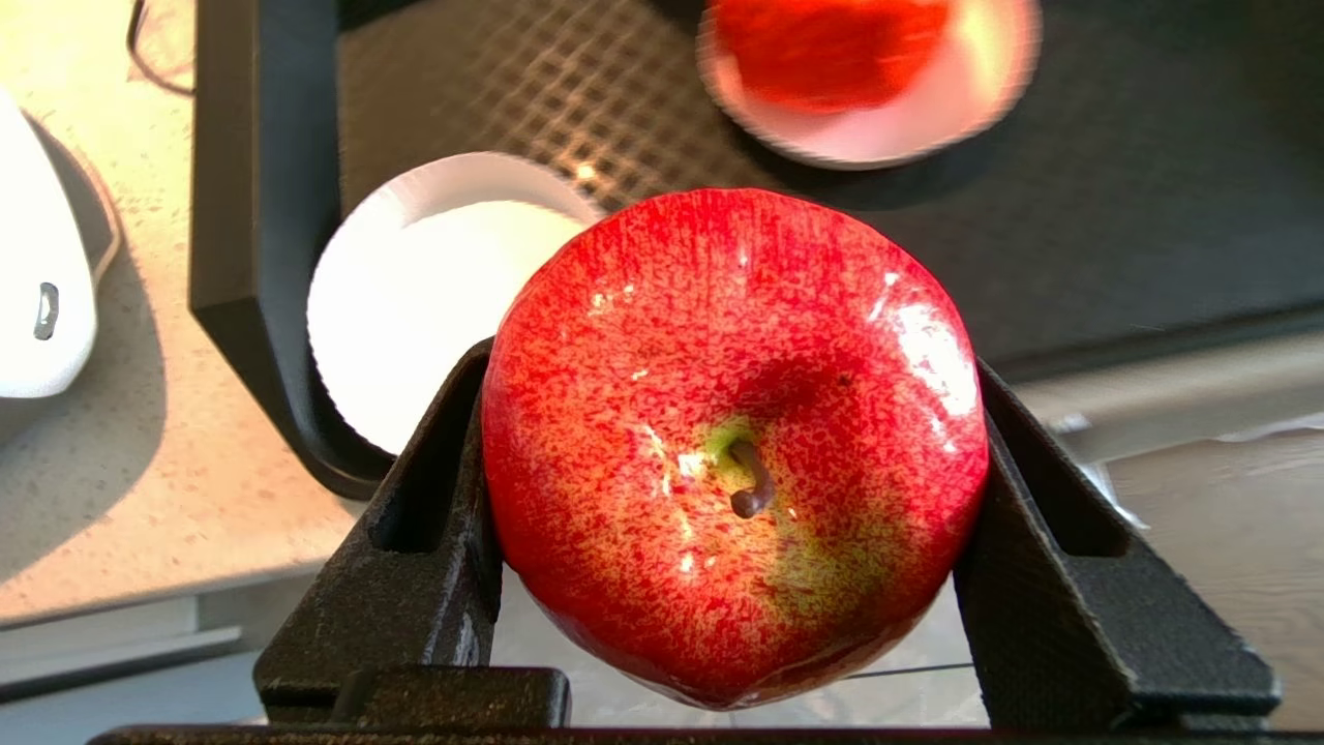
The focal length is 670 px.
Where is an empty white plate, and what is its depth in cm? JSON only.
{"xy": [414, 290], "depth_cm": 22.7}
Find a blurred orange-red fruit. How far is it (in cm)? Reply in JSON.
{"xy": [828, 40], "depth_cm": 21.0}
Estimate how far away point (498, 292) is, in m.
0.228
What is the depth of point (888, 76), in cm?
21.6
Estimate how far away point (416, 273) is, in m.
0.229
